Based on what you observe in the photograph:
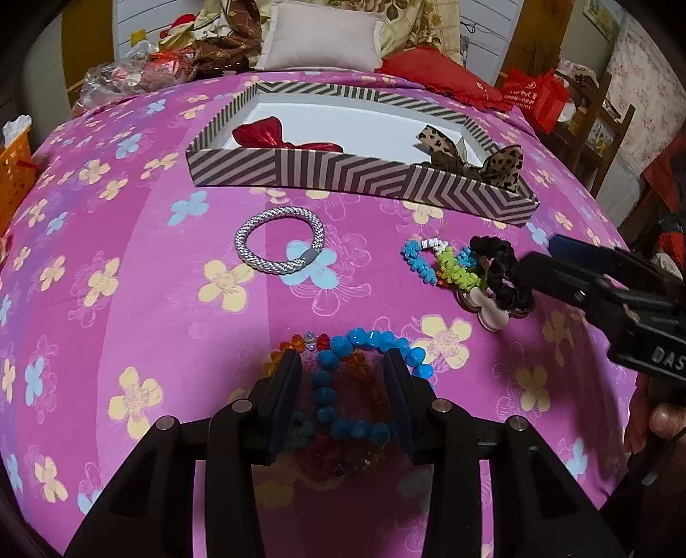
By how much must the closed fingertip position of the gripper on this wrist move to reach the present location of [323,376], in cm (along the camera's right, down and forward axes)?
(-0.9, 0.7, -1.0)

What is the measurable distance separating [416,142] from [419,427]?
1.047ft

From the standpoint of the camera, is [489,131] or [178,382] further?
[489,131]

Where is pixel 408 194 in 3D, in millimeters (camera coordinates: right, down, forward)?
(55, -78, 206)

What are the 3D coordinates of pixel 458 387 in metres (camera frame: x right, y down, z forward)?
(0.066, 0.056, 0.132)

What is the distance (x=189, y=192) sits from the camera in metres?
0.188

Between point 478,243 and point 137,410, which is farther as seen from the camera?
point 478,243

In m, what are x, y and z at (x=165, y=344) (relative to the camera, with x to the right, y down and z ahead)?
(-0.100, 0.032, 0.121)

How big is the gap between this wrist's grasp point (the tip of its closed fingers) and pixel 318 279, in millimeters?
51

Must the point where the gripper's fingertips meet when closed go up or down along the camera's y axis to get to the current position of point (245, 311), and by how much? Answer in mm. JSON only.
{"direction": "up", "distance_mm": 22}

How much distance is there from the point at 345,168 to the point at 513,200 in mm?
157

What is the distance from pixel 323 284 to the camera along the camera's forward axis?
15.7 cm

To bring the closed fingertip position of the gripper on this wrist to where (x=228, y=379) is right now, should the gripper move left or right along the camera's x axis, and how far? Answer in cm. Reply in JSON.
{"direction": "left", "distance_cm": 5.8}

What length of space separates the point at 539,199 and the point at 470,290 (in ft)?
0.856

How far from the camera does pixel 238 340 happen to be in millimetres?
131

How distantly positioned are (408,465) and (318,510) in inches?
1.93

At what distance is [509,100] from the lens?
31.87 inches

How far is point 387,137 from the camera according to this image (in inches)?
11.03

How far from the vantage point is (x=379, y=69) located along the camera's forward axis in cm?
60.8

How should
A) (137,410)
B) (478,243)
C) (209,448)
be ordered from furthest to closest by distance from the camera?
1. (478,243)
2. (137,410)
3. (209,448)

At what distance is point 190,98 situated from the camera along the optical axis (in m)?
0.335

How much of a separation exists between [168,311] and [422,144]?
1.049ft

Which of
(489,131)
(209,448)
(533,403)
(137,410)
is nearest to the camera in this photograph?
(209,448)

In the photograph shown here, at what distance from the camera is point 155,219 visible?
16.8cm

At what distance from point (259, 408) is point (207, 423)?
1.9 cm

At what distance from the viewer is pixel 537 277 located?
0.106m
